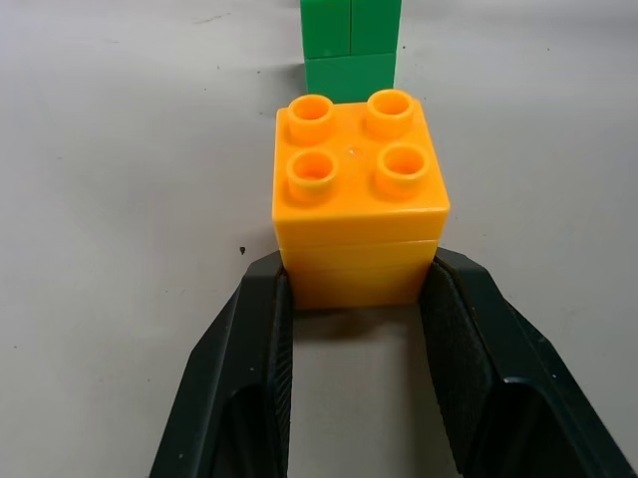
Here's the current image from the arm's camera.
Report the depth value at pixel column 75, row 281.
0.110 m
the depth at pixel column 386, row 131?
0.083 m
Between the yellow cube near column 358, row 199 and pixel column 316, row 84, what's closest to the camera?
the yellow cube near column 358, row 199
